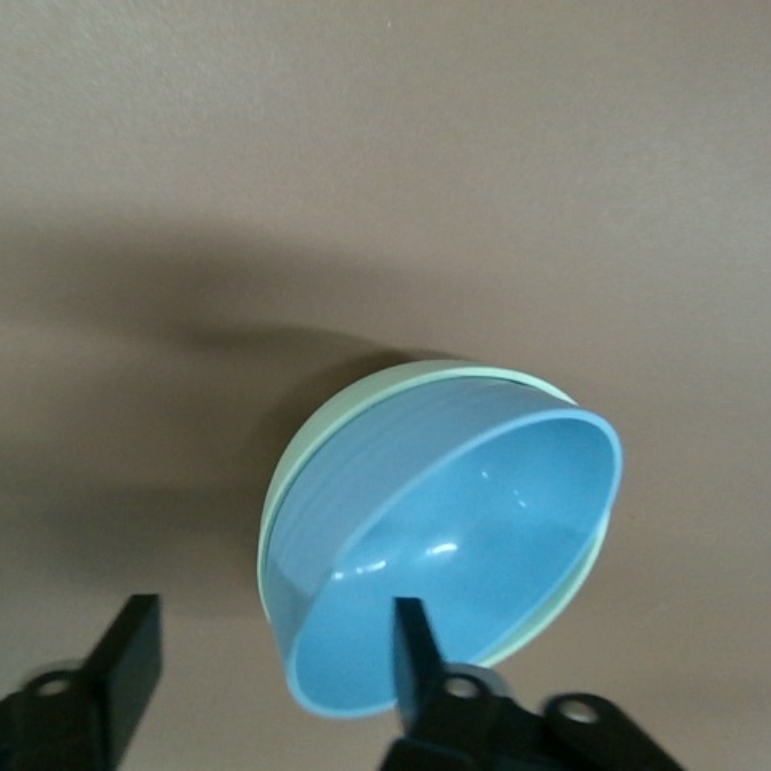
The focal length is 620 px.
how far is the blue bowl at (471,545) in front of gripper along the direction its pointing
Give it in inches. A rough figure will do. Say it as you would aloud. four inches
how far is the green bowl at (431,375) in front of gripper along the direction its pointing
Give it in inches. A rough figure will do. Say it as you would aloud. two inches
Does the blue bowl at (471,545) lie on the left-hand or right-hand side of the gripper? right
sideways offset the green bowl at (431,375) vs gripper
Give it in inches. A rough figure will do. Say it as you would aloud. right two inches
